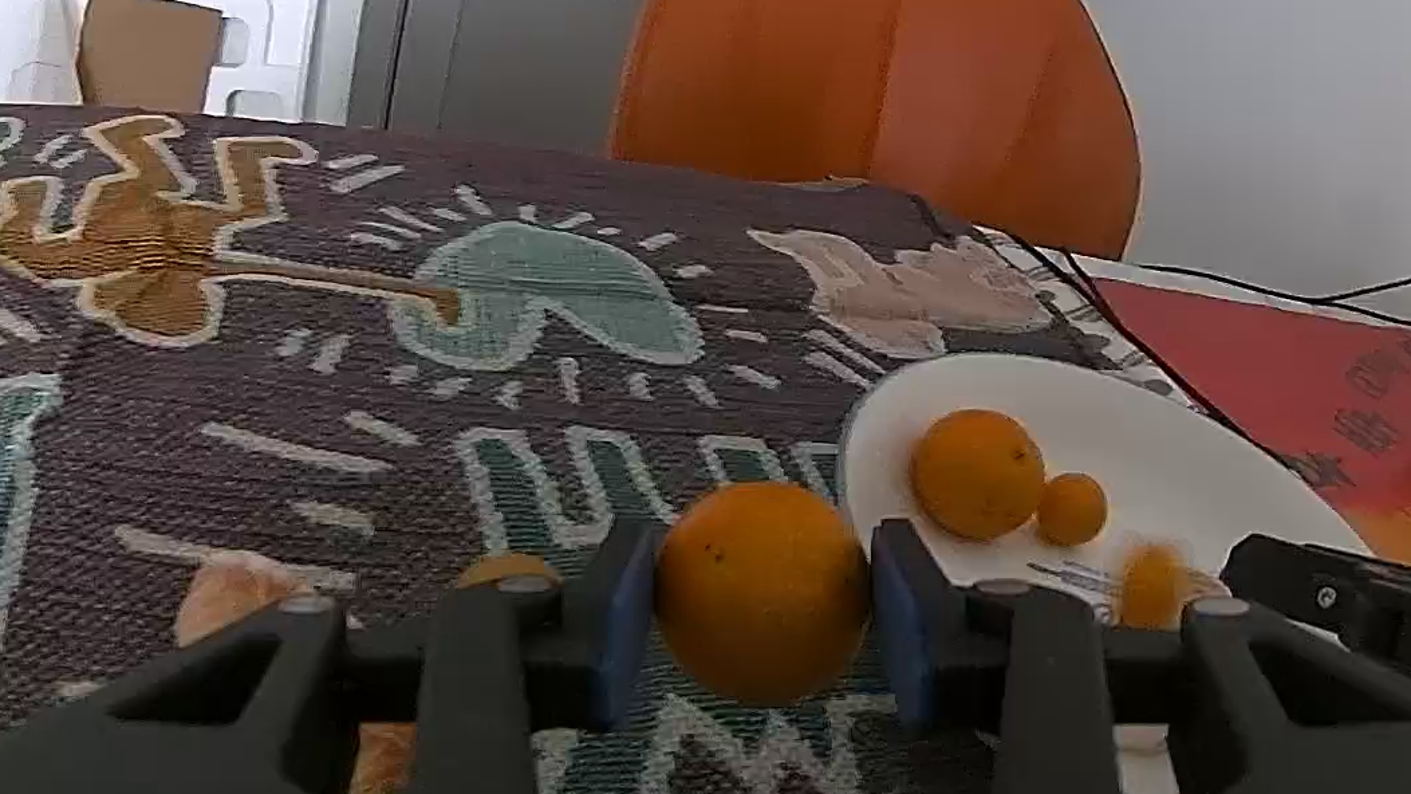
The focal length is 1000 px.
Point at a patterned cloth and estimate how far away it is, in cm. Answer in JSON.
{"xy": [46, 385], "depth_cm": 23.5}
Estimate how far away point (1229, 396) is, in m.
0.502
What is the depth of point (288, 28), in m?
1.457
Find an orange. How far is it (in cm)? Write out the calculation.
Location: (761, 580)
Edges: (762, 483), (762, 704)
Span in the image = 704 - 483 = 221 px
Physical span ~ 3.1 cm
Distance from the camera = focal length * physical span / span in the image = 1000 * 3.1 / 221 = 14.0 cm
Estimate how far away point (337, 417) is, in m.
0.275
